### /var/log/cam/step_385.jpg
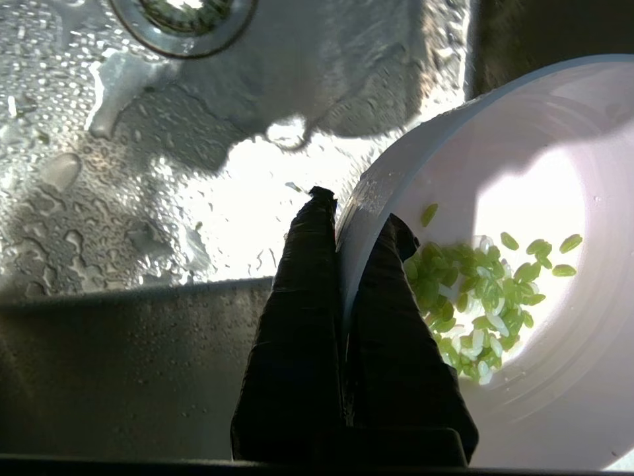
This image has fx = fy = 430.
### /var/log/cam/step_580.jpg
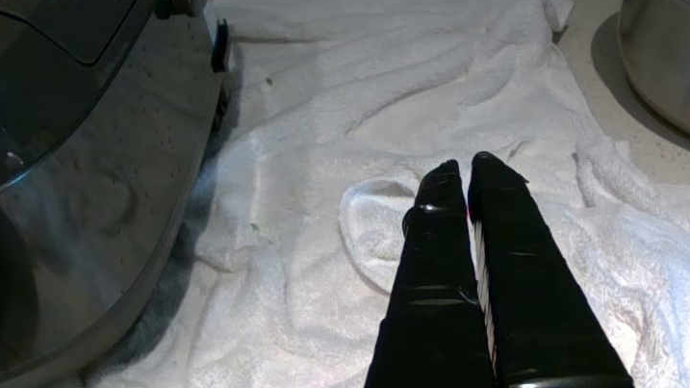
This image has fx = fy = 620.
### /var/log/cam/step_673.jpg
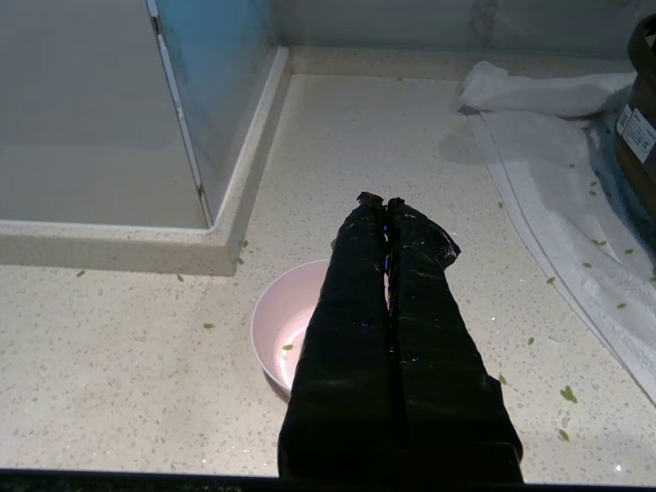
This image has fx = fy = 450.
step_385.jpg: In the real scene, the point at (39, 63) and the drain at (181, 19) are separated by 4.5 inches, point to point.
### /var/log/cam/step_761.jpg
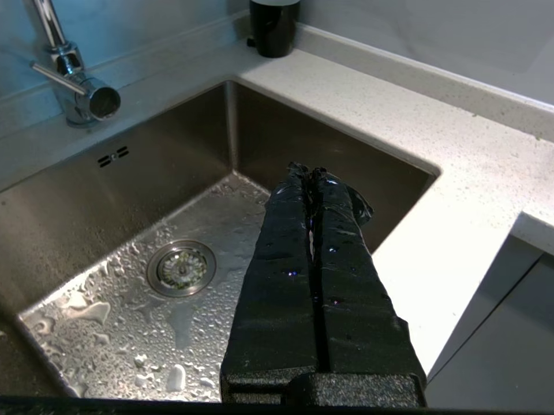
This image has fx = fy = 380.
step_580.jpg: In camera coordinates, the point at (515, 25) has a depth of 21.4 inches.
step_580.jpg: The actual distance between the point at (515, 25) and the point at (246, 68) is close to 9.5 inches.
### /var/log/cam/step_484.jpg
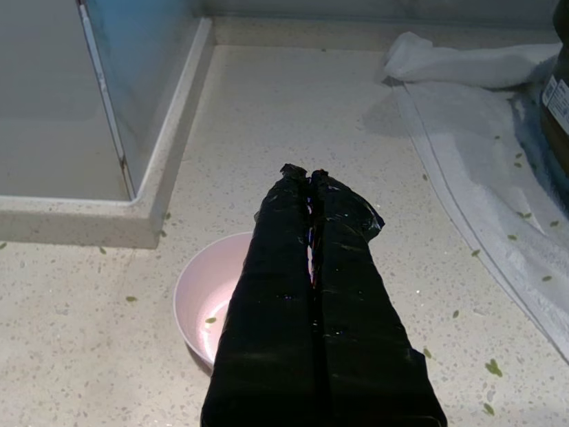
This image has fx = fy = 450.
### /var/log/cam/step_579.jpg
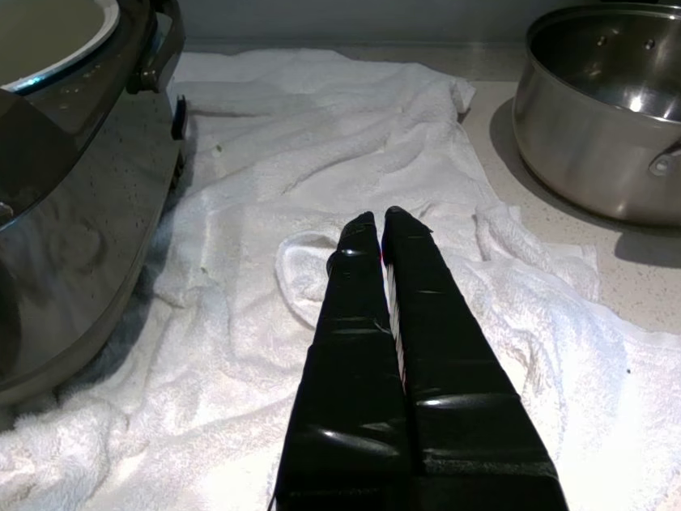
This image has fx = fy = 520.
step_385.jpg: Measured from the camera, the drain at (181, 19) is 12.8 inches away.
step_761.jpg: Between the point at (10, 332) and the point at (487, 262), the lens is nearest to the point at (487, 262).
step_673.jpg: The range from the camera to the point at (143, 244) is 15.2 inches.
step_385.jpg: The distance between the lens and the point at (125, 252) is 15.4 inches.
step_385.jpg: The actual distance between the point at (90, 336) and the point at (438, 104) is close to 14.7 inches.
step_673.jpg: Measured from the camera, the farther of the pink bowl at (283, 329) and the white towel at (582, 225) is the white towel.
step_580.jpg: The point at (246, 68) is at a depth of 21.8 inches.
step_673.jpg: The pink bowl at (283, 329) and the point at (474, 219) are 9.2 inches apart.
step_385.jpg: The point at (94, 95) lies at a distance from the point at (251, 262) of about 7.7 inches.
